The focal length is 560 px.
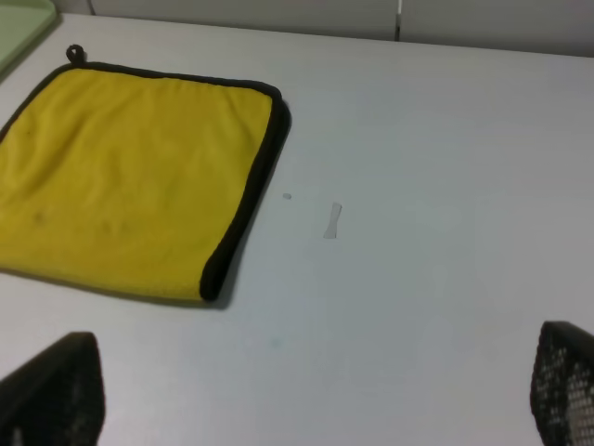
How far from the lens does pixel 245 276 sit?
45.0 cm

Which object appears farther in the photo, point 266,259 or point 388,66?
point 388,66

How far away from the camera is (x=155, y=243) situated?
46.3cm

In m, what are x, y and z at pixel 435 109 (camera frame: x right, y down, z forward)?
(0.142, -0.119, 0.569)

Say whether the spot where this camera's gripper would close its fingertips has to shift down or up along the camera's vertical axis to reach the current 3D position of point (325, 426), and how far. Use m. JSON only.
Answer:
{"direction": "down", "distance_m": 0.099}

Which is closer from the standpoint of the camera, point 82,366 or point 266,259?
point 82,366

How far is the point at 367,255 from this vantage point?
1.493 ft

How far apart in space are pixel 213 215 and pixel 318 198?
0.310ft

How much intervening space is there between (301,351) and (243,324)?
0.050 m

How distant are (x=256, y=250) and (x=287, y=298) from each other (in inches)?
2.19

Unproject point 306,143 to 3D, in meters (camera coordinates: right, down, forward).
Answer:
(0.011, -0.082, 0.549)

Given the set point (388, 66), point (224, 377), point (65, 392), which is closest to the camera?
point (65, 392)

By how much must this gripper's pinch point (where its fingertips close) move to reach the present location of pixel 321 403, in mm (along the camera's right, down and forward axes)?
(13, 88, 258)

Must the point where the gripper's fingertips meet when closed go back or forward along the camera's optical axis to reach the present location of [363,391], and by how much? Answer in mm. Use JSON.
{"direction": "forward", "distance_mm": 261}

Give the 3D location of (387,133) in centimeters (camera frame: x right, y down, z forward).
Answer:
(9.1, -9.2, 55.1)

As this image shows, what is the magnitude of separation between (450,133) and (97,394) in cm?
48.4

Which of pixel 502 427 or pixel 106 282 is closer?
pixel 502 427

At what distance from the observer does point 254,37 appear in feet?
2.230

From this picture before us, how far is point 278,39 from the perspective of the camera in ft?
2.214

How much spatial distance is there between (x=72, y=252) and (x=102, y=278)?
39 millimetres

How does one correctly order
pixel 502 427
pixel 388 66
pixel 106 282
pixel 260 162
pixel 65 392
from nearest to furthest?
1. pixel 65 392
2. pixel 502 427
3. pixel 106 282
4. pixel 260 162
5. pixel 388 66

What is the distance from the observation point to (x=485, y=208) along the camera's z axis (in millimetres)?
479

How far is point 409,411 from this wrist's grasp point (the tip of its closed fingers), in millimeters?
275

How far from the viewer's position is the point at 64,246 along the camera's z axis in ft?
1.524

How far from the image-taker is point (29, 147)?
53.8cm

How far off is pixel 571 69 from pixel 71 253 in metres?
0.527

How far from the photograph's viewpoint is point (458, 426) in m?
0.362
